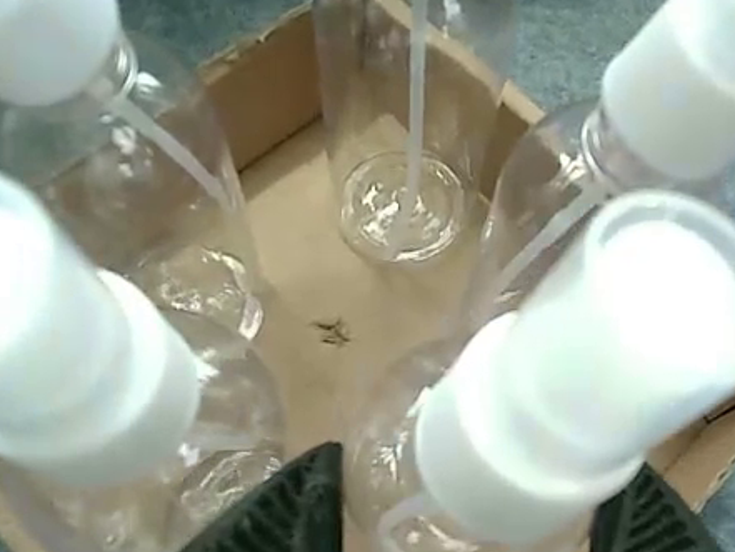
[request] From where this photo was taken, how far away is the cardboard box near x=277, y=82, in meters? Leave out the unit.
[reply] 0.210
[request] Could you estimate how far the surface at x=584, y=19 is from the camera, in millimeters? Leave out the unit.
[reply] 267
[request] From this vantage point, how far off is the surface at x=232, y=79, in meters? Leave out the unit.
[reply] 0.199
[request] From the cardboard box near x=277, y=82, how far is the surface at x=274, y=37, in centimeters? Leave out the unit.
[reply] 1.3
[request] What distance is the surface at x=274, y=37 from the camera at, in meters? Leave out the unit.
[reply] 0.201
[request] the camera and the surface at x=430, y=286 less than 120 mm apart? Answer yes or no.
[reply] No
